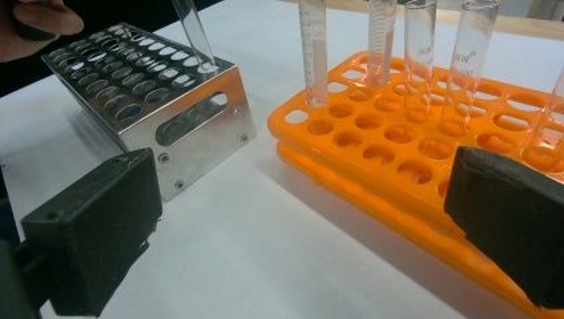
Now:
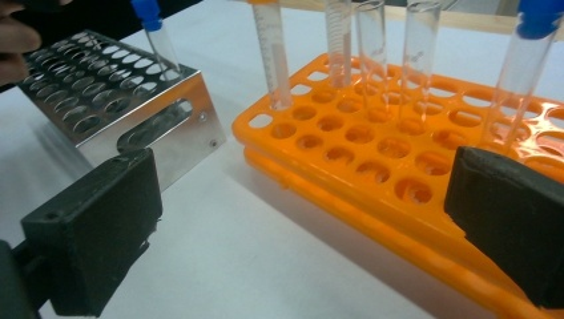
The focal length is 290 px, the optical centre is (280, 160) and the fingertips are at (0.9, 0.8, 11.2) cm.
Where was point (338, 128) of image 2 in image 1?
[376, 126]
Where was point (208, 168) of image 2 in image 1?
[239, 161]
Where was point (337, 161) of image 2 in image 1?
[375, 159]
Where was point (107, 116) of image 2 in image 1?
[147, 105]
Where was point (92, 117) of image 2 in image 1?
[133, 106]
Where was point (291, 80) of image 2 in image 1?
[329, 77]
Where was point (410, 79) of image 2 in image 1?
[453, 81]
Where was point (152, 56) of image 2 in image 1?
[188, 49]
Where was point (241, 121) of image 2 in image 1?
[276, 116]
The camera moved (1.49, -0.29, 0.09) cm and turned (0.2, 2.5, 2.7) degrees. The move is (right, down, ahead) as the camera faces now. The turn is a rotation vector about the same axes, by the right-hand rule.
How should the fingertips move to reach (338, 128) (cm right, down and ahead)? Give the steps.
Same point in image 1: (376, 126)
Lens distortion: small
Corrected for the turn = (376, 126) rotated by (-0.2, -2.5, -2.7) degrees = (360, 123)
Disparity in x = 360 - 338 = 22 px
Pixels from centre = 360 - 280 = 80 px
Depth = (focal length * move right - pixels from centre * move ahead) / disparity = (290 * 1.49 - 80 * 0.09) / 22 = (432.1 - 7.2) / 22 = 424.9 / 22 = 19.3 cm
Right of the camera = (x - centre x) * depth / focal length = (338 - 280) * 19.3 / 290 = 3.9 cm
Down from the camera = (y - centre y) * depth / focal length = (128 - 160) * 19.3 / 290 = -2.1 cm
From the fingertips = (right, down, depth) - fingertips = (3.9, -2.1, 19.3) - (0.9, 0.8, 11.2) = (3.0, -2.9, 8.1) cm
If I closed now, would that point be between the fingertips? no
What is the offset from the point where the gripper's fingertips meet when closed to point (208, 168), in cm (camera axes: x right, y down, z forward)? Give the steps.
Same point in image 1: (239, 161)
Lens distortion: small
Corrected for the turn = (239, 161) rotated by (-0.2, -2.5, -2.7) degrees = (226, 164)
Disparity in x = 226 - 208 = 18 px
Pixels from centre = 226 - 280 = -54 px
Depth = (focal length * move right - pixels from centre * move ahead) / disparity = (290 * 1.49 - (-54) * 0.09) / 18 = (432.1 - (-4.86)) / 18 = 436.96 / 18 = 24.3 cm
Right of the camera = (x - centre x) * depth / focal length = (208 - 280) * 24.3 / 290 = -6.0 cm
Down from the camera = (y - centre y) * depth / focal length = (168 - 160) * 24.3 / 290 = 0.7 cm
From the fingertips = (right, down, depth) - fingertips = (-6.0, 0.7, 24.3) - (0.9, 0.8, 11.2) = (-6.9, -0.1, 13.1) cm
If I closed now, would that point be between the fingertips? no
